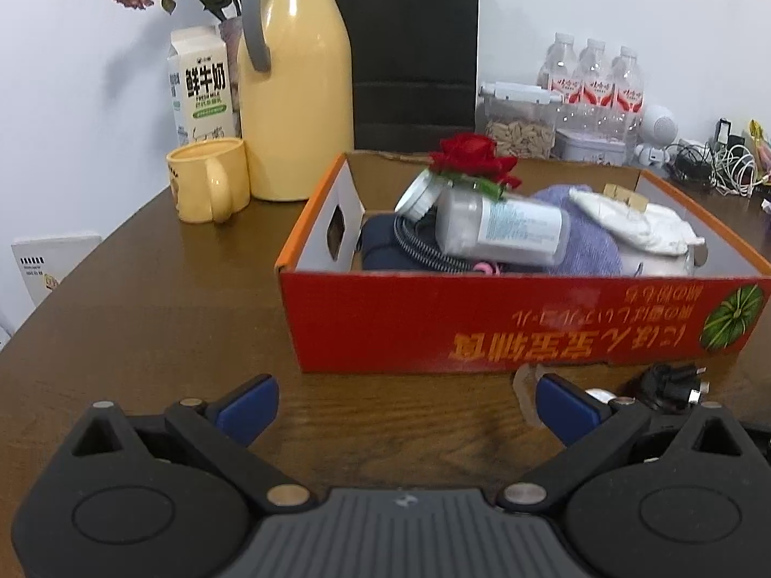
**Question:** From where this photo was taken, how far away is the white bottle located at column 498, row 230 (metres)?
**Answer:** about 0.247 m

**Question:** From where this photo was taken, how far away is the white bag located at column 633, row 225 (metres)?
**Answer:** about 0.244 m

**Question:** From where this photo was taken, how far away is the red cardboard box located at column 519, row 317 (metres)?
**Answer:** about 0.201 m

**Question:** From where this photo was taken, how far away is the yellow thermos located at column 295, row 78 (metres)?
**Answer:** about 0.383 m

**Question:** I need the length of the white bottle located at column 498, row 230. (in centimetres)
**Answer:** about 8.8 cm

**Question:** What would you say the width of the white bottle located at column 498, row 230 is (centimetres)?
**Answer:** about 4.2 cm

